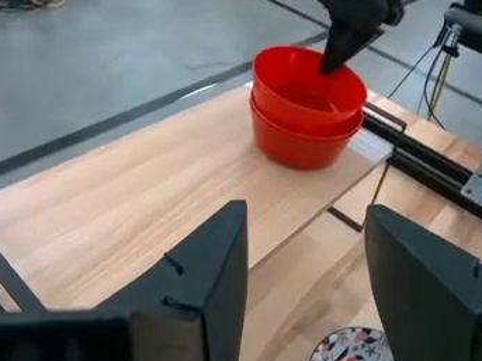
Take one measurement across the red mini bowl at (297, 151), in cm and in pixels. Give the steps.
Real size: about 9.4 cm
Edge pixels: (253, 132), (347, 141)
Size in pixels = sqrt((347 - 253)^2 + (141 - 132)^2) = 94 px
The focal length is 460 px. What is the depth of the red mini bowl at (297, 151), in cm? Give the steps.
Depth = focal length * real size / size in pixels = 460 * 9.4 / 94 = 46.0 cm
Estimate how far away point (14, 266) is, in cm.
33.0
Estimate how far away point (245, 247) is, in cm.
9.5
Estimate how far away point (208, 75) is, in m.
2.542
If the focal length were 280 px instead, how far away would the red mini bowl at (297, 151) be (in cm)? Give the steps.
Depth = focal length * real size / size in pixels = 280 * 9.4 / 94 = 28.0 cm
